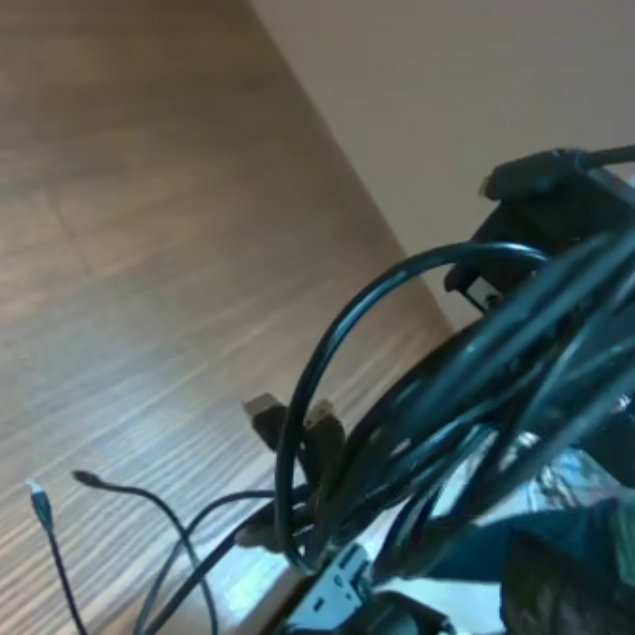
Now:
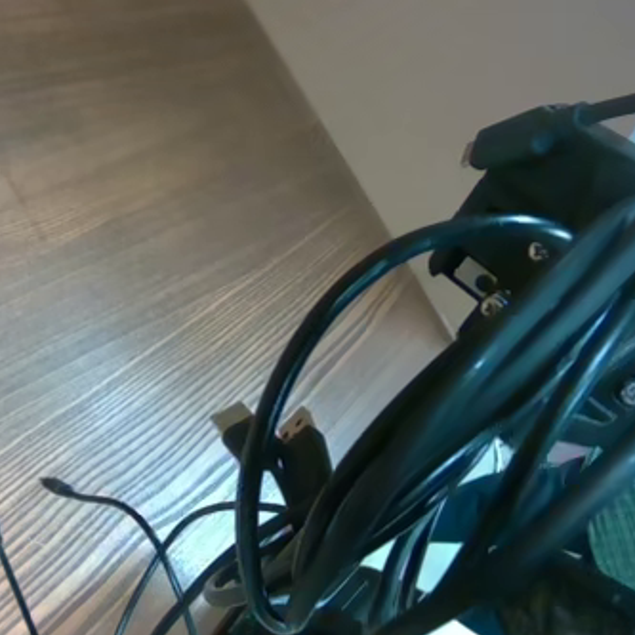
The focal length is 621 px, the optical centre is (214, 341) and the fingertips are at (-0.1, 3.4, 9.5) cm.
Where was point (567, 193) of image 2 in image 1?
[568, 227]
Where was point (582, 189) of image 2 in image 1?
[582, 224]
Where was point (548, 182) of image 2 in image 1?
[553, 216]
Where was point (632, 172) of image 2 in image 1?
[623, 211]
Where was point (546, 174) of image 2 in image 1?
[551, 209]
